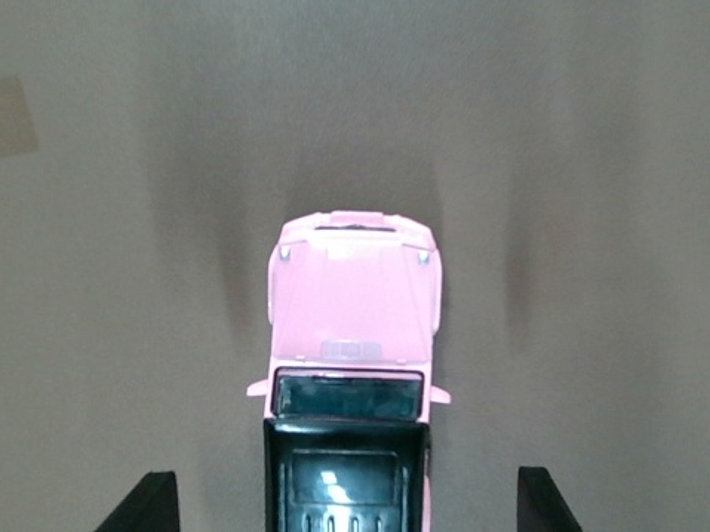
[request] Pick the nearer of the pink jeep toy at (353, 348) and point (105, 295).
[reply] the pink jeep toy at (353, 348)
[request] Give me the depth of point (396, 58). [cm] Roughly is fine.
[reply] approximately 17 cm
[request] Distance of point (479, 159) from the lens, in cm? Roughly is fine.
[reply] approximately 18 cm
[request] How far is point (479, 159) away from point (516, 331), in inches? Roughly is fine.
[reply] approximately 2 in
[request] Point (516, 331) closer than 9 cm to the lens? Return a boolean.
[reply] false
